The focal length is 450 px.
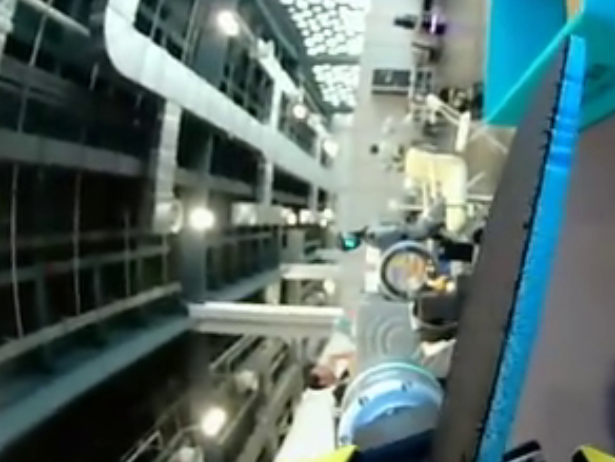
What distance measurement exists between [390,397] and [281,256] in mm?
8026

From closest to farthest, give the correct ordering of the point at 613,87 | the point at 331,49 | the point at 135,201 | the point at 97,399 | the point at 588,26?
the point at 588,26 → the point at 613,87 → the point at 97,399 → the point at 135,201 → the point at 331,49

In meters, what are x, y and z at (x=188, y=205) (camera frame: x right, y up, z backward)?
(-2.025, 0.449, -7.278)

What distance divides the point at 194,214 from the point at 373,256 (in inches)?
175.90

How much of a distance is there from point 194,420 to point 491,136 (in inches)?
261.42

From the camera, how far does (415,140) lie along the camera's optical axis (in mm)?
6283

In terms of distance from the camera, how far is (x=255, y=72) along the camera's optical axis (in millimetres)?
8112

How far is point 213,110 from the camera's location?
7095 millimetres

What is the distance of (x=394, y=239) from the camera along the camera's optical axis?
3394 mm

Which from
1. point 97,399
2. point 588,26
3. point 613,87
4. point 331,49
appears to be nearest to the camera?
point 588,26

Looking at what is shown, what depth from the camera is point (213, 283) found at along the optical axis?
7.753 metres

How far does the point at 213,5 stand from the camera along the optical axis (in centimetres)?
696.0

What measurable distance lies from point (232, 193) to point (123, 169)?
249.4 centimetres

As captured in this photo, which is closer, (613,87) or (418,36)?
(613,87)

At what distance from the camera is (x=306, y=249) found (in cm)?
819.0

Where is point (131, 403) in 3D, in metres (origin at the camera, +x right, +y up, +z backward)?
(-2.760, -2.299, -5.841)

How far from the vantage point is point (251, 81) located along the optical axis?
8080 millimetres

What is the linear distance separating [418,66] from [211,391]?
650.6 cm

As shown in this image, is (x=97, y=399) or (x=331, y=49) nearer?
(x=97, y=399)

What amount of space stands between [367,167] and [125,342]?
14.920ft

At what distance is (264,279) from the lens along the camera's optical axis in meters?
8.014

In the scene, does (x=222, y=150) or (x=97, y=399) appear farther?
(x=222, y=150)

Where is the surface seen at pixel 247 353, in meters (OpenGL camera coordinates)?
(-1.183, -2.155, -7.943)
